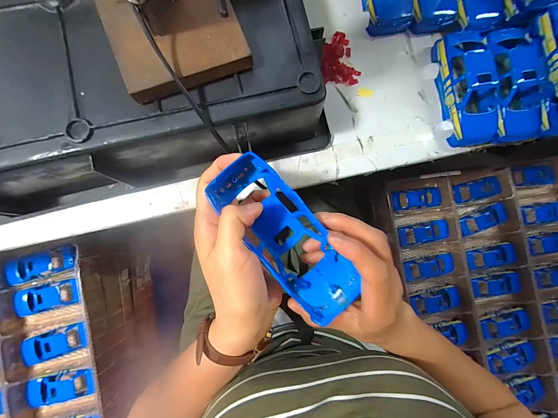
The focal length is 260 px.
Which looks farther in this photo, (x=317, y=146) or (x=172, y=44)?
(x=317, y=146)

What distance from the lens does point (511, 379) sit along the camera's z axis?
2.044 feet

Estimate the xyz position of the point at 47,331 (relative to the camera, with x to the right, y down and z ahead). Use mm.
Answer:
(-425, 226, 488)

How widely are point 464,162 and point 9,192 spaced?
801 millimetres

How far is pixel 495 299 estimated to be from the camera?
640mm

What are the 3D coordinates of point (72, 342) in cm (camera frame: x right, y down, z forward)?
(-39.2, 25.4, 50.2)

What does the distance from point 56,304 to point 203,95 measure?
0.512 meters

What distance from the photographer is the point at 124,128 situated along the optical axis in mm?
215

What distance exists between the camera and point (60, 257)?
0.513 m

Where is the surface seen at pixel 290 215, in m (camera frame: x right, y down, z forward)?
(0.010, 0.006, 0.223)

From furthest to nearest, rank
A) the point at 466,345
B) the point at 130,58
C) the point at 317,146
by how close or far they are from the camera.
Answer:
the point at 466,345, the point at 317,146, the point at 130,58

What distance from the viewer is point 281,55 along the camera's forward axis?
0.229m

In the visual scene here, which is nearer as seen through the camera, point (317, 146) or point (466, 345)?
point (317, 146)

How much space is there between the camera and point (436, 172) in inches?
24.85

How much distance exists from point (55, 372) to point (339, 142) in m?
0.625

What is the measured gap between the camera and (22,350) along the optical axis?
1.580 feet

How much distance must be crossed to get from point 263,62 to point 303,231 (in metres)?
0.149

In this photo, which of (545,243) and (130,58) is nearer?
(130,58)

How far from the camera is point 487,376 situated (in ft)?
1.000

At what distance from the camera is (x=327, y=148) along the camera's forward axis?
1.041 feet

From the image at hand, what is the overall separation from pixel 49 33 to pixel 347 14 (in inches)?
12.31

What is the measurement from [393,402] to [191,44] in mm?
321

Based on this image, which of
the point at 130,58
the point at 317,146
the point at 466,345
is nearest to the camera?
the point at 130,58
